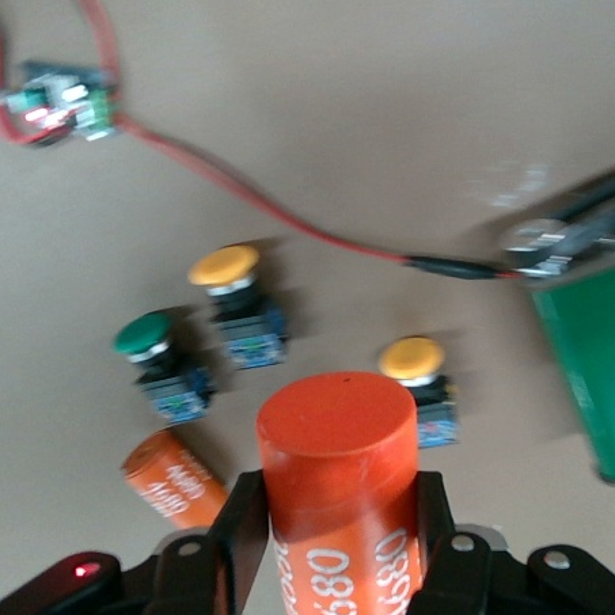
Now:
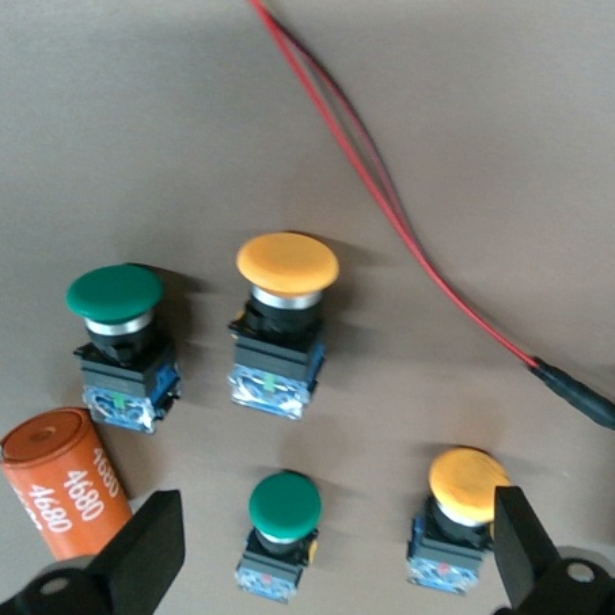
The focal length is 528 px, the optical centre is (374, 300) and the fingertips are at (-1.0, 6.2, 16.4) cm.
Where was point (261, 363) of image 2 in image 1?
[239, 334]
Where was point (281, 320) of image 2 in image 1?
[234, 300]
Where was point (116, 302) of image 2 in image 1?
[140, 336]
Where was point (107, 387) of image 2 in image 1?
[163, 396]
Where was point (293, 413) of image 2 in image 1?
[276, 358]
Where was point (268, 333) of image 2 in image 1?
[233, 313]
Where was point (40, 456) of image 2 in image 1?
[144, 463]
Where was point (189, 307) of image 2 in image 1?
[190, 326]
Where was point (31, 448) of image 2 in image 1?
[139, 462]
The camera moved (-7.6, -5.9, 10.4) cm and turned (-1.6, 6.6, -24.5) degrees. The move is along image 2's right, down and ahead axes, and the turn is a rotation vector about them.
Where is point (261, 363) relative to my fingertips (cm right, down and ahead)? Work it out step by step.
Same point in image 1: (239, 334)
Lens distortion: small
Without the rotation = (239, 334) rotated by (1.6, -6.6, 24.5) degrees = (175, 246)
Parallax in y = 246 - 363 = -117 px
Pixels from centre = 246 - 300 = -54 px
Depth = (focal length * move down - pixels from centre * move ahead) / parallax = (528 * (-5.9) - (-54) * 10.4) / (-117) = (-3115.2 - (-561.6)) / (-117) = -2553.6 / (-117) = 21.8 cm
Right of the camera = (x - centre x) * depth / focal length = (261 - 374) * 21.8 / 528 = -4.7 cm
Down from the camera = (y - centre y) * depth / focal length = (363 - 300) * 21.8 / 528 = 2.6 cm
From the fingertips = (right, down, depth) - fingertips = (-4.7, 2.6, 21.8) - (-1.0, 6.2, 16.4) = (-3.7, -3.6, 5.4) cm
Between the fingers? no
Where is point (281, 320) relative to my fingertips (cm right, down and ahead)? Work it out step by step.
Same point in image 1: (234, 300)
Lens distortion: small
Without the rotation = (234, 300) rotated by (1.6, -6.6, 24.5) degrees = (185, 212)
Parallax in y = 212 - 320 = -108 px
Pixels from centre = 212 - 300 = -88 px
Depth = (focal length * move down - pixels from centre * move ahead) / parallax = (528 * (-5.9) - (-88) * 10.4) / (-108) = (-3115.2 - (-915.2)) / (-108) = -2200 / (-108) = 20.4 cm
Right of the camera = (x - centre x) * depth / focal length = (281 - 374) * 20.4 / 528 = -3.6 cm
Down from the camera = (y - centre y) * depth / focal length = (320 - 300) * 20.4 / 528 = 0.8 cm
From the fingertips = (right, down, depth) - fingertips = (-3.6, 0.8, 20.4) - (-1.0, 6.2, 16.4) = (-2.6, -5.4, 4.0) cm
Between the fingers? no
